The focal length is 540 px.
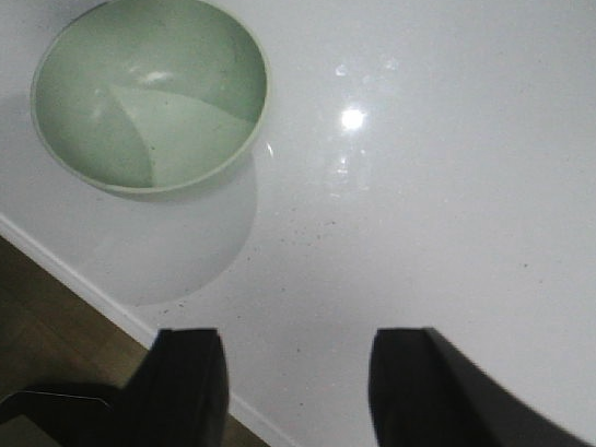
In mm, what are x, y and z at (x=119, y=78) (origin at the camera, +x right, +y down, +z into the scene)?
(-115, -94, 346)

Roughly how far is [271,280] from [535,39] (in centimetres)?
25.8

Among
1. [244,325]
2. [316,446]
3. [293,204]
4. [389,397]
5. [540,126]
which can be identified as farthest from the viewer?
[540,126]

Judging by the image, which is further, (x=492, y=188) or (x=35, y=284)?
(x=35, y=284)

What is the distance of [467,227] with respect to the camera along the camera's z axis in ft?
1.122

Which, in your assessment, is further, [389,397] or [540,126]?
[540,126]

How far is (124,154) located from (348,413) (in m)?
0.207

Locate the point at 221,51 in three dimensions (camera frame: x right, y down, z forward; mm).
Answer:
(-48, -109, 341)

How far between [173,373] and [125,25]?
297 mm

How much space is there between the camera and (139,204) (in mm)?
339

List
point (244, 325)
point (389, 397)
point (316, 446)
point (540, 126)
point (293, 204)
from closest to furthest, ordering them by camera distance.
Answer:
1. point (389, 397)
2. point (316, 446)
3. point (244, 325)
4. point (293, 204)
5. point (540, 126)

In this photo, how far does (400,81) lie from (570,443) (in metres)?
0.332

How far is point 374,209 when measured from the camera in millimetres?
344

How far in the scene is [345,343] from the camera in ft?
1.033

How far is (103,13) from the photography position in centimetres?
32.5

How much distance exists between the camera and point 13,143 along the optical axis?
0.351m

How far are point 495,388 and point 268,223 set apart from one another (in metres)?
0.258

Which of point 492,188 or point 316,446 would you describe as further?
point 492,188

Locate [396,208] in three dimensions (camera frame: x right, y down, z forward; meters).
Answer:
(0.063, -0.010, 0.345)

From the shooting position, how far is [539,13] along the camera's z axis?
0.401m

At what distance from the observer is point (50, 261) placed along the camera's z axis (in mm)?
328

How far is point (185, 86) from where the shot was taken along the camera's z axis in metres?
0.356

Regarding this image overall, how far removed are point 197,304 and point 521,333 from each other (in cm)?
19.1
